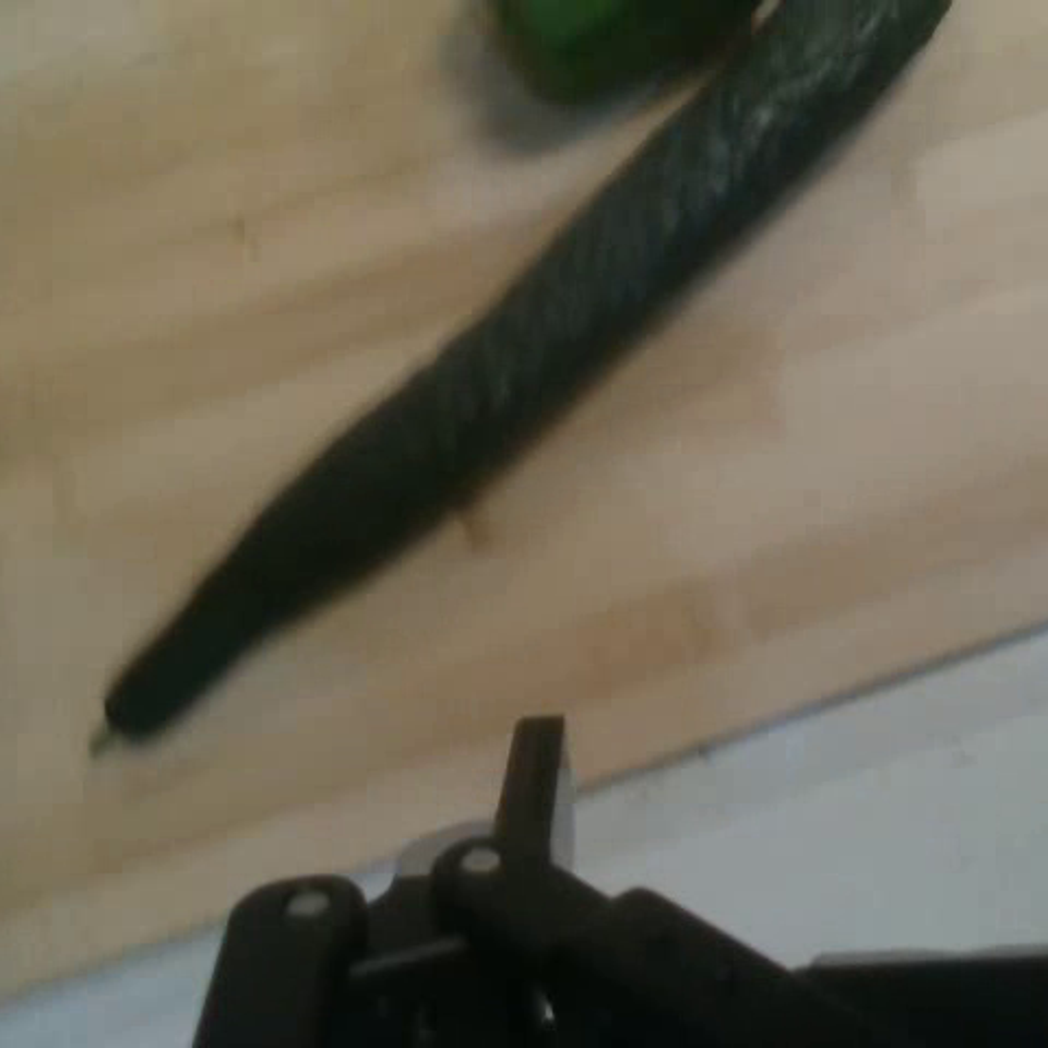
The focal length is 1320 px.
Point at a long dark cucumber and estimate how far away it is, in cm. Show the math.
Position in the image: (527, 348)
Edges: (474, 326), (558, 412)
Apparent span = sqrt((558 - 474)^2 + (412 - 326)^2) = 120 px
Actual span: about 3.3 cm
Distance = focal length * actual span / apparent span = 1320 * 3.3 / 120 = 36.3 cm
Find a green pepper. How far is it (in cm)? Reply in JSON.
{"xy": [588, 33], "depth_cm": 35.9}
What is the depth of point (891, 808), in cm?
35.7
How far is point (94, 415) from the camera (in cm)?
38.4
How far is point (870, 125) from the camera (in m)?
0.391
